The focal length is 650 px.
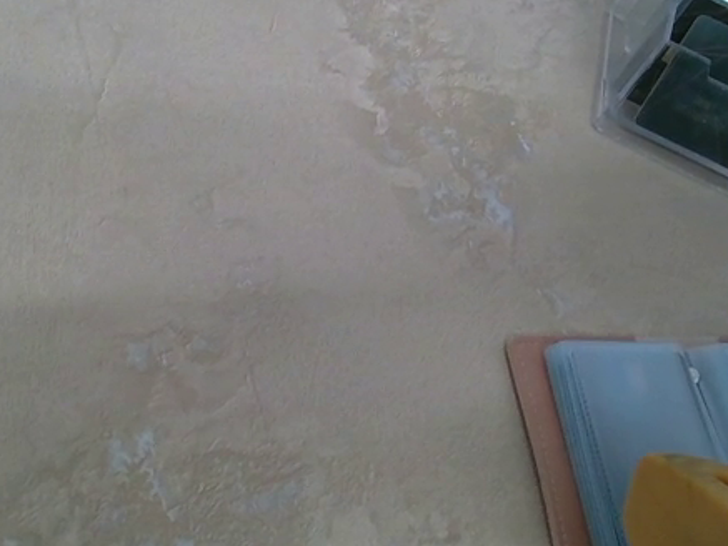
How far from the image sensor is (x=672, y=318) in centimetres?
29.0

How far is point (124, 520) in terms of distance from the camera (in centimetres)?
18.2

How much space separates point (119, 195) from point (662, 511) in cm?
19.2

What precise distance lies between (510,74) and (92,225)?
0.213m

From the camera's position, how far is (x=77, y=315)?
20.1 centimetres

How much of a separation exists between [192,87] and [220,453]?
144mm

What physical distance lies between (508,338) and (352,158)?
0.094m

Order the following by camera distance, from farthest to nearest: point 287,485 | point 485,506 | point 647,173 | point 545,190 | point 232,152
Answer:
point 647,173, point 545,190, point 232,152, point 485,506, point 287,485

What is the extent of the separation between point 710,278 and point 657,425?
95 millimetres

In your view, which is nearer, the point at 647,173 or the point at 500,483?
the point at 500,483

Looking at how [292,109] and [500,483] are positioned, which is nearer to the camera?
[500,483]

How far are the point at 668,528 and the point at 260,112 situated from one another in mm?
214

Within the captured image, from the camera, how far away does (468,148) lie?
11.51 inches

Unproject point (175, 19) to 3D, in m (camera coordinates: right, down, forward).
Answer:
(-0.080, -0.109, 0.267)

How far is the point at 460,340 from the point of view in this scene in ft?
0.814

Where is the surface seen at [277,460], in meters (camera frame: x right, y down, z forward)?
(-0.028, 0.059, 0.205)

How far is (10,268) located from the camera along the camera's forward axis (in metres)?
0.199

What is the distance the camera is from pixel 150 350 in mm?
205

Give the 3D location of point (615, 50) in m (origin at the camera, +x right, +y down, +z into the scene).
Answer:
(0.129, -0.115, 0.345)

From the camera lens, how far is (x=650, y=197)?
319 mm

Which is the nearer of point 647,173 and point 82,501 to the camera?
point 82,501

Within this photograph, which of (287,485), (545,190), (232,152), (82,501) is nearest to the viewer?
(82,501)

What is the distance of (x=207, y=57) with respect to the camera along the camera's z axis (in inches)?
10.38
